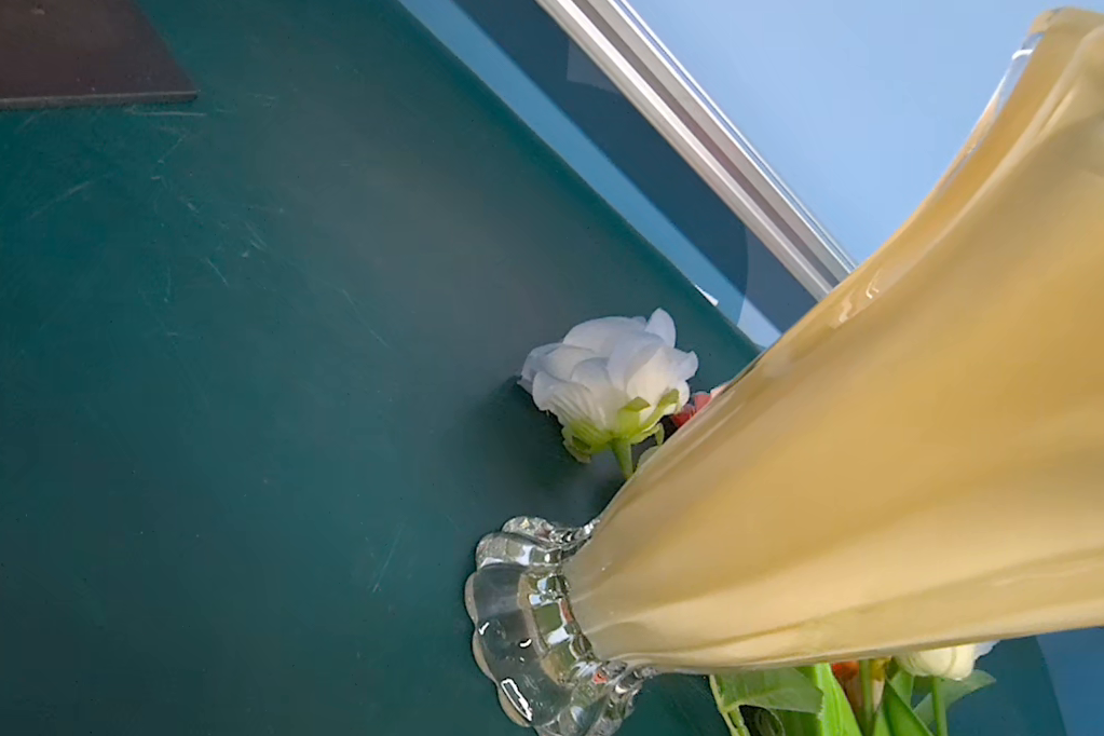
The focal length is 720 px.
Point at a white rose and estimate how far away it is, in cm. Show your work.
Location: (612, 378)
Endpoints: (561, 426), (675, 342)
Apparent span = sqrt((675 - 561)^2 + (426 - 342)^2) = 142 px
Real span ≈ 5.9 cm
Distance from the camera = focal length * real span / apparent span = 720 * 5.9 / 142 = 29.9 cm
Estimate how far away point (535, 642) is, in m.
0.26
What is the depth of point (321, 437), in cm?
25.2
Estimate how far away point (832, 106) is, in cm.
49.5
